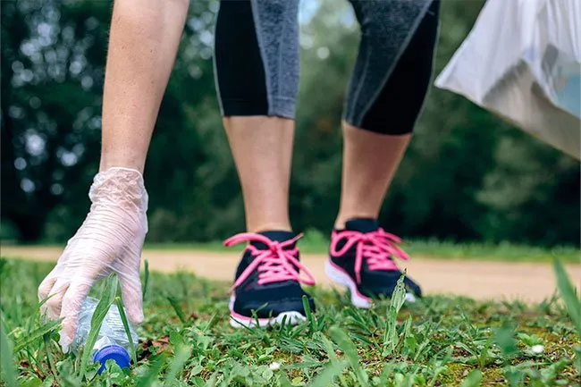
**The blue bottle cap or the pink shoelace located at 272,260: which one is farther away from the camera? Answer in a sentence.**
Of the blue bottle cap and the pink shoelace located at 272,260, the more distant from the viewpoint is the pink shoelace.

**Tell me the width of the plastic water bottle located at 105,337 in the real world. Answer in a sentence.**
The width across the plastic water bottle located at 105,337 works out to 7.1 centimetres.

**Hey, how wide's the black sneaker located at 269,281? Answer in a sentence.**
The breadth of the black sneaker located at 269,281 is about 9.0 centimetres.

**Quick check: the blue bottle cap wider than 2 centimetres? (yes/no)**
Yes

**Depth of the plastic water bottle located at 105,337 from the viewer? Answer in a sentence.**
Measured from the camera, the plastic water bottle located at 105,337 is 95.9 centimetres away.

